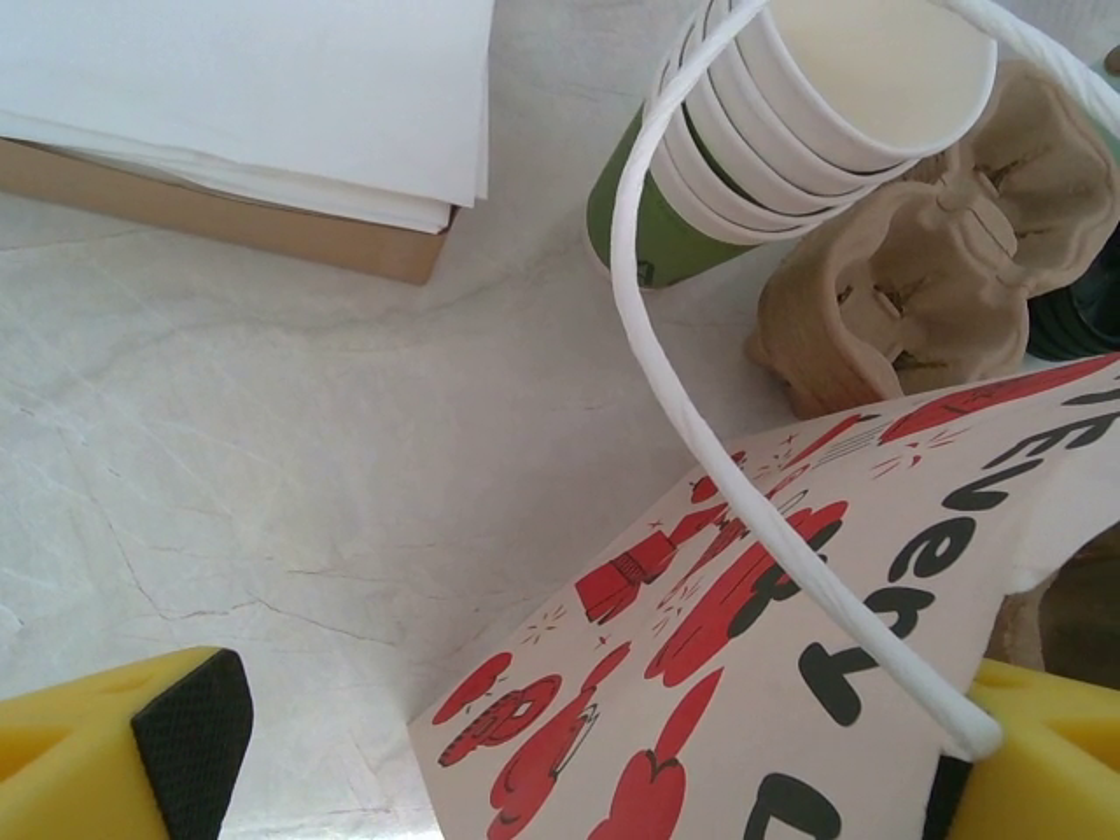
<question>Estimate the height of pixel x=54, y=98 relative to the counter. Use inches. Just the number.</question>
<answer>2.5</answer>
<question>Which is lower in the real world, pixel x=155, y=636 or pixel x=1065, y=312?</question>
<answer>pixel x=155, y=636</answer>
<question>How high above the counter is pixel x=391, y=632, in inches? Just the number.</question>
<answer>0.0</answer>
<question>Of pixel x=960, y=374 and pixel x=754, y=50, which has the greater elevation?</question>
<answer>pixel x=754, y=50</answer>
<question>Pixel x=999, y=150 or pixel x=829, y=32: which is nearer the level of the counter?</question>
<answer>pixel x=999, y=150</answer>
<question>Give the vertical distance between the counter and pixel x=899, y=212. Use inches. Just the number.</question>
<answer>3.2</answer>
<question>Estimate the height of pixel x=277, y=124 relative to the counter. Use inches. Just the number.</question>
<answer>2.5</answer>
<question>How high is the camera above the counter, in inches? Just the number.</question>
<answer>12.3</answer>
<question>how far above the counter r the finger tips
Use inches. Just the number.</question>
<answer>8.7</answer>
